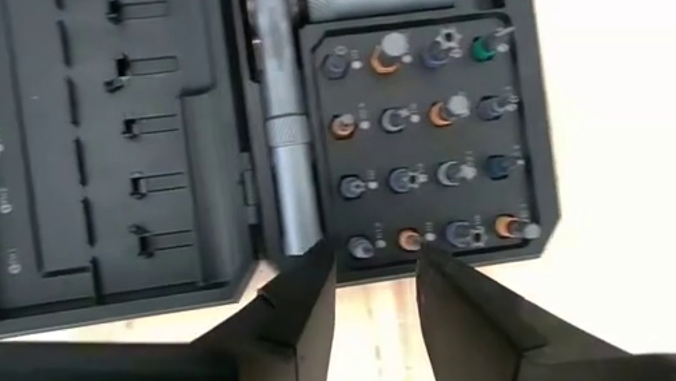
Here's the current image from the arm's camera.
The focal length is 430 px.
Q: which is nearer, the spot at pixel (547, 257) or the spot at pixel (6, 63)
A: Measured from the camera, the closer of the spot at pixel (547, 257) and the spot at pixel (6, 63) is the spot at pixel (6, 63).
Q: Is the spot at pixel (342, 151) more than 90mm from where the picture was taken?
A: yes
Q: Estimate how far the spot at pixel (547, 257) lies from the spot at pixel (239, 72) in the physical scene.
A: The vector from the spot at pixel (239, 72) to the spot at pixel (547, 257) has a length of 115mm.
Q: Please tell me the depth of the spot at pixel (297, 181) as seen from the camera.
A: The distance between the camera and the spot at pixel (297, 181) comes out to 124mm.
Q: At what distance from the camera does the spot at pixel (401, 54) appear?
A: From the lens, the spot at pixel (401, 54) is about 125mm away.
Q: What's the z-distance of the spot at pixel (239, 72) from the camera?
A: From where the picture was taken, the spot at pixel (239, 72) is about 128mm away.
Q: Estimate how far from the lens the spot at pixel (78, 309) is.
A: The spot at pixel (78, 309) appears at a camera distance of 122mm.
